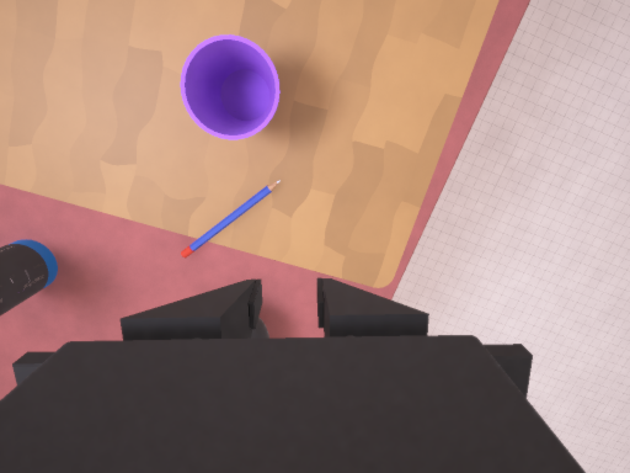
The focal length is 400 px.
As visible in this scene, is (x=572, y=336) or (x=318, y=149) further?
(x=572, y=336)

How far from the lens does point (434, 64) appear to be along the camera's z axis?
353 mm

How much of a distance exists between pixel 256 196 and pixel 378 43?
0.172 meters

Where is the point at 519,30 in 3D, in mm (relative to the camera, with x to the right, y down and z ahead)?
(524, -527, 1024)

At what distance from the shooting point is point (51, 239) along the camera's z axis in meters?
0.389

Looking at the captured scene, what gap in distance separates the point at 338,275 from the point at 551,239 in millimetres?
1027

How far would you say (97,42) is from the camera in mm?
343

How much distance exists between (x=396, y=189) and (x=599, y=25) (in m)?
1.039

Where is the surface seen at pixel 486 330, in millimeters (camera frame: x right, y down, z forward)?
(539, 296, 1258)

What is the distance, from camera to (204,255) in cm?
39.7

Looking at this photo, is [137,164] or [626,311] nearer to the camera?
[137,164]

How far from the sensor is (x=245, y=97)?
0.354 metres

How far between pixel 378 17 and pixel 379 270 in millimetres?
230

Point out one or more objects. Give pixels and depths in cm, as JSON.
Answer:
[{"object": "cup", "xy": [230, 86], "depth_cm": 35.1}, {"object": "pencil", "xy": [229, 219], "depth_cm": 38.0}]

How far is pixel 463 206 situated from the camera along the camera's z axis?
3.763 ft

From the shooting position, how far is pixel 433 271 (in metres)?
1.200

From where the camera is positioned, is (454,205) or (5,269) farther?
(454,205)

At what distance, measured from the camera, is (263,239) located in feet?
1.292
